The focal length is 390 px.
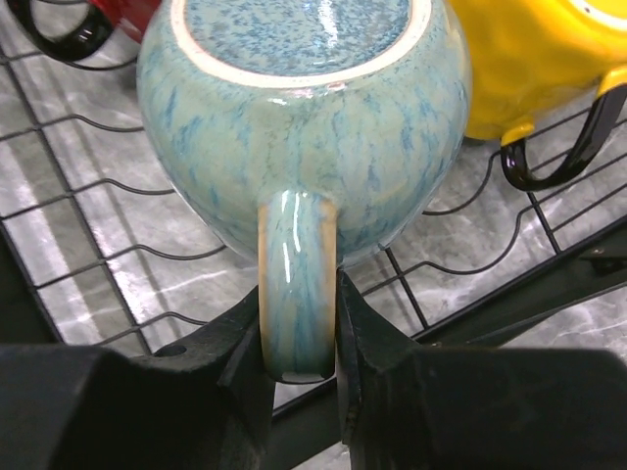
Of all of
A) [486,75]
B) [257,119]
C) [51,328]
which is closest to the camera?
[257,119]

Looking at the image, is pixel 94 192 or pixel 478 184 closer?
pixel 94 192

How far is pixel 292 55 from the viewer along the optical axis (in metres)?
0.091

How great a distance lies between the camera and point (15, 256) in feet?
0.617

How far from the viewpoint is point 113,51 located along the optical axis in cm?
20.5

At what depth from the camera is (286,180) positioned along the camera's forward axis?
9.2 cm

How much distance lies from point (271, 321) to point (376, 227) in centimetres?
3.8

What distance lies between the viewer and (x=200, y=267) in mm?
209

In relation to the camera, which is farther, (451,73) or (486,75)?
(486,75)

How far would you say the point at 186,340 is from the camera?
3.26 inches

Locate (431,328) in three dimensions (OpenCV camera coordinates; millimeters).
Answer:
(57, 49, 199)

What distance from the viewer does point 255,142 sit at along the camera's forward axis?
9.0cm

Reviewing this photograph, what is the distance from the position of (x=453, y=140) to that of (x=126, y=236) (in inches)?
6.84

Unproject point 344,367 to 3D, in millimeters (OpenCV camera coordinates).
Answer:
(5, 31, 89)

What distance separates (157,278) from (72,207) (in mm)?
59

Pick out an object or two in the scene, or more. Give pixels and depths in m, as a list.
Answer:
- black handle [586, 144]: 0.163 m
- grey-green speckled ceramic mug [295, 117]: 0.087 m

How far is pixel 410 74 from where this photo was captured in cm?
9.3

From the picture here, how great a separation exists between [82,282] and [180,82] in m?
0.154
